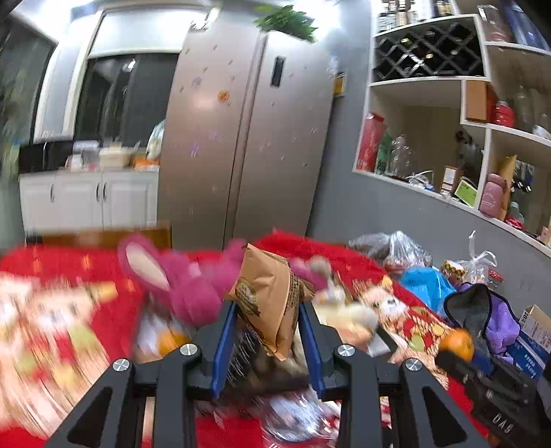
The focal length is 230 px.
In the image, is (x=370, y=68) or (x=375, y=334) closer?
(x=375, y=334)

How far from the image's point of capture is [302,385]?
196mm

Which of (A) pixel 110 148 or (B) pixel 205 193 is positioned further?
(A) pixel 110 148

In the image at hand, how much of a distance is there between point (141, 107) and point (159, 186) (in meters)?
1.09

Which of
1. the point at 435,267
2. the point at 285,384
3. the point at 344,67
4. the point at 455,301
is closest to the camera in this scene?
the point at 285,384

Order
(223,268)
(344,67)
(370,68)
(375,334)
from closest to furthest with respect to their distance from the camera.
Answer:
(223,268), (375,334), (370,68), (344,67)

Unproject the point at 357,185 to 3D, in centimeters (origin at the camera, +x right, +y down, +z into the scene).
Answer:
(42.2, -20.1, 112.0)

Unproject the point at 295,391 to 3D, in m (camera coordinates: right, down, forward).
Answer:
(0.023, 0.174, 0.193)

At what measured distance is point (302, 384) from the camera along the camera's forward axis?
19.5 cm

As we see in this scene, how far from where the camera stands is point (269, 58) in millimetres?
1018

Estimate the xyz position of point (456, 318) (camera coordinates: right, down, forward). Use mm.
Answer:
(373, 179, 328)

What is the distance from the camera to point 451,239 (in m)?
0.62

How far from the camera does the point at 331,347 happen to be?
0.07m

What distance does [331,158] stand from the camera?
1.32 metres

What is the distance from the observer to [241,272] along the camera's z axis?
0.355 ft

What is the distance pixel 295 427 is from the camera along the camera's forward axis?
0.500 feet

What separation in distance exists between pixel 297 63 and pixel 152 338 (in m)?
1.39

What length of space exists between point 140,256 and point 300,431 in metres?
0.27

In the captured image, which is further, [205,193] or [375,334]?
[205,193]

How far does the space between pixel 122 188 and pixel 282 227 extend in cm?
113.9

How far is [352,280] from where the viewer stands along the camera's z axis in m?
0.45

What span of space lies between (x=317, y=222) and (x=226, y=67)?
3.482 ft

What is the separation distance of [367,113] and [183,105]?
94.2 cm
